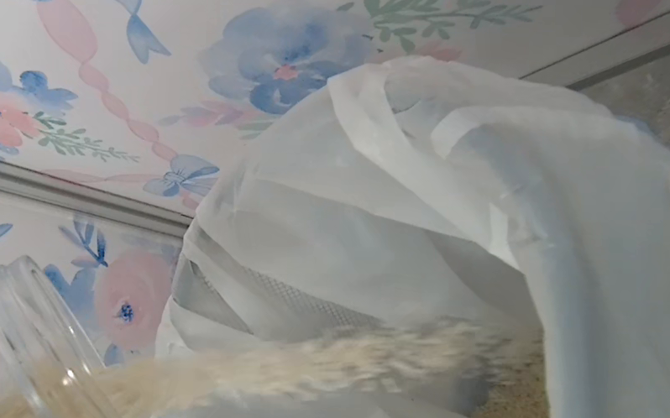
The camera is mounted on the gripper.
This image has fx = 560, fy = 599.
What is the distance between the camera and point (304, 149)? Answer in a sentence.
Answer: From the viewpoint of this photo, point (304, 149) is 26.1 cm away.
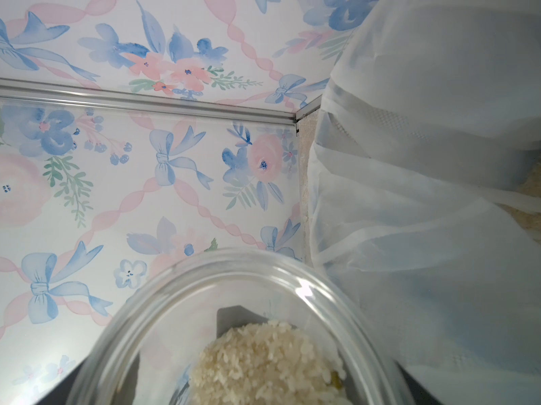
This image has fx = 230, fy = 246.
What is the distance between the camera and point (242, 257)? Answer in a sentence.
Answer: From the viewpoint of this photo, point (242, 257) is 9.7 cm away.
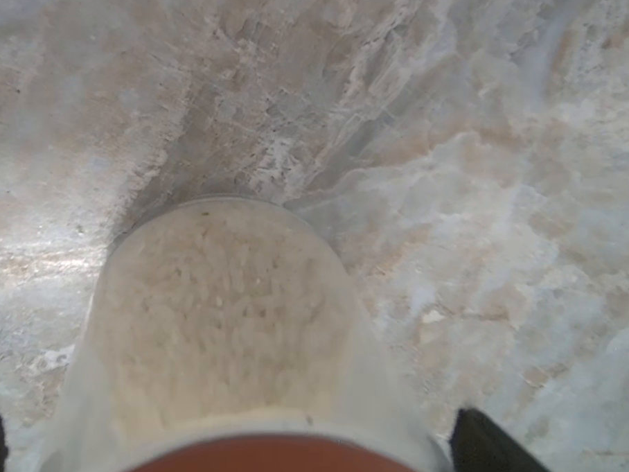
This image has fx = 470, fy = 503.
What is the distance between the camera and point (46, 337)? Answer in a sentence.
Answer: From the viewpoint of this photo, point (46, 337) is 15.7 cm away.
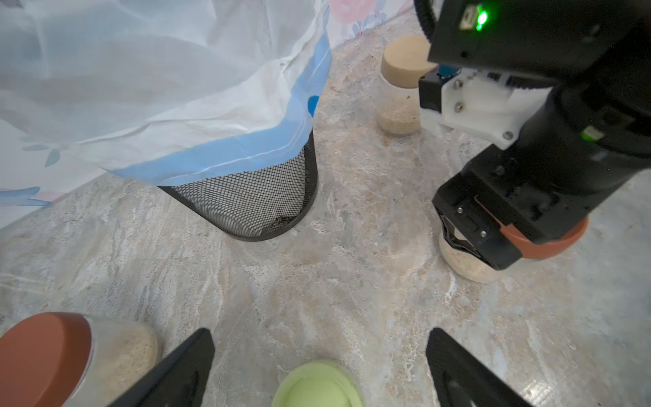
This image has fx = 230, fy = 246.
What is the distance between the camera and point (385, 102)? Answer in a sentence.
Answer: From the viewpoint of this photo, point (385, 102) is 35.4 cm away.
